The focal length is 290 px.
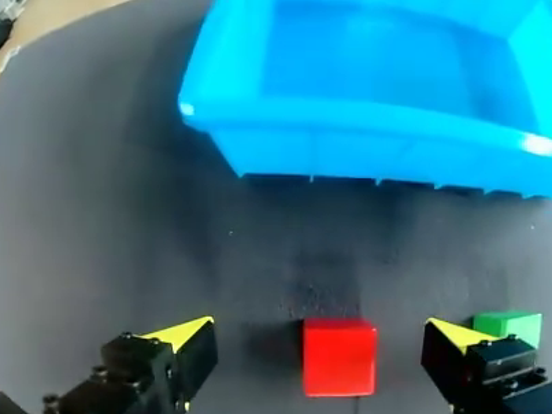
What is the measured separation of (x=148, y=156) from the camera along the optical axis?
0.16 metres

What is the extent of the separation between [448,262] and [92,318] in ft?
0.69

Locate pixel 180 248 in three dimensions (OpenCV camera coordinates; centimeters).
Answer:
(-5.2, 2.2, 14.7)

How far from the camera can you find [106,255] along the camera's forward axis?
0.493 ft

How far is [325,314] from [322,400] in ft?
0.15

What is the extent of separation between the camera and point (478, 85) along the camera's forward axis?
0.493ft

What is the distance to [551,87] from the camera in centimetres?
12.1

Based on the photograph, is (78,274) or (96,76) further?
(96,76)

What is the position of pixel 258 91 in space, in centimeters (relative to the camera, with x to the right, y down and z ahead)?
(-1.2, -6.7, 15.9)

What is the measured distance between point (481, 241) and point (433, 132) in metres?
0.10

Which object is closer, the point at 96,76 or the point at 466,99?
the point at 466,99

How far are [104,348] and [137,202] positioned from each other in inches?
3.96

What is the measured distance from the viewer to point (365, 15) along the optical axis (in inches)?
6.57

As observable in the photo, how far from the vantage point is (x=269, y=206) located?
14.8 cm

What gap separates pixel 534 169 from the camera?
9.2 centimetres

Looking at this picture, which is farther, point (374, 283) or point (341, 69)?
point (341, 69)

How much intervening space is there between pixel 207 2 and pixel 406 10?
163 millimetres

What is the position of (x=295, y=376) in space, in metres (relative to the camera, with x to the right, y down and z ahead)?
(0.007, 0.084, 0.125)

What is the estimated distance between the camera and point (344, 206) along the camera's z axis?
143mm

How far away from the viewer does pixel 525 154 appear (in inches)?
2.84

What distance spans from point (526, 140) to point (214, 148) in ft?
0.49
